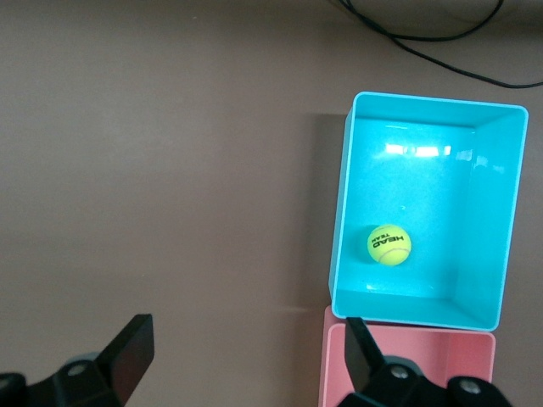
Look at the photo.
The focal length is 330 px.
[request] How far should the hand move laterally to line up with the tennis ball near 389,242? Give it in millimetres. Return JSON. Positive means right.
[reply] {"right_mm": 190}
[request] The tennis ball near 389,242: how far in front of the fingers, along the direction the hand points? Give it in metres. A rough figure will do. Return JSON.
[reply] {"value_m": 0.33}
